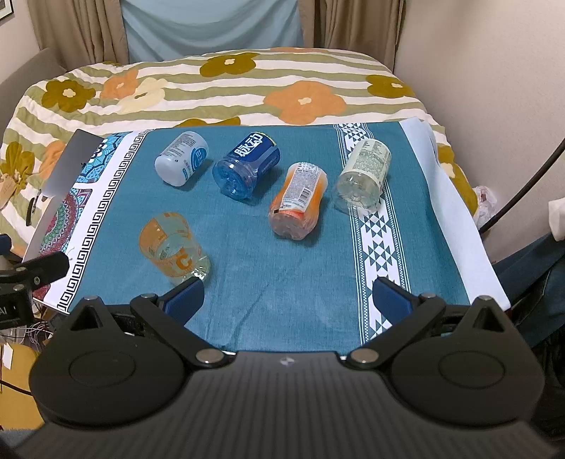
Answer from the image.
What's the distance from my viewpoint to pixel x=272, y=319?
Options: 0.277m | 0.142m
Answer:
0.277m
Check if pixel x=124, y=100 is closer to camera than pixel x=385, y=59.
Options: Yes | No
Answer:
Yes
Camera-wise, pixel x=142, y=102 or pixel x=406, y=341, which is closer?
Options: pixel x=406, y=341 | pixel x=142, y=102
Answer:
pixel x=406, y=341
What distance separates pixel x=346, y=434 from the camera?
Options: 0.015m | 0.073m | 0.007m | 0.033m
Answer:
0.033m
